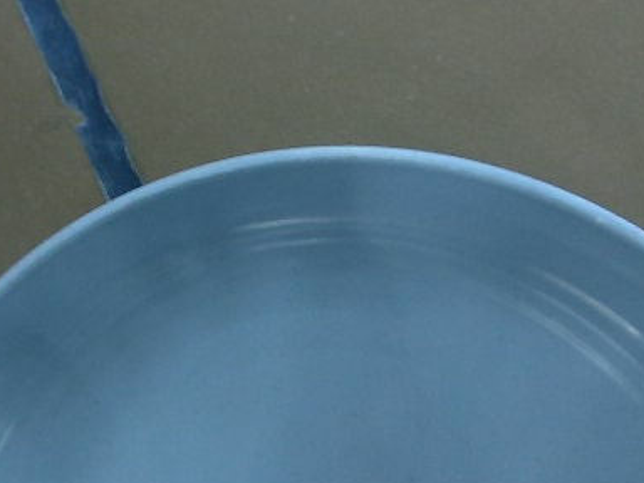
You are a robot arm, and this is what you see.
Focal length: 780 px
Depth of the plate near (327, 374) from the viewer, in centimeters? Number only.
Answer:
16.4
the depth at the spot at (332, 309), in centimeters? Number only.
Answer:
16.4
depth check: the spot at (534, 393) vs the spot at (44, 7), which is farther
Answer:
spot at (44, 7)
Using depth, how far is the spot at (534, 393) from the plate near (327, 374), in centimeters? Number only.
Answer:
4.2
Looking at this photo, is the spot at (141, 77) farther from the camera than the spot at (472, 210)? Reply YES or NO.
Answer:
YES
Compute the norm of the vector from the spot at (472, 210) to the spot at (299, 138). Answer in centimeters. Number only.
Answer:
4.6
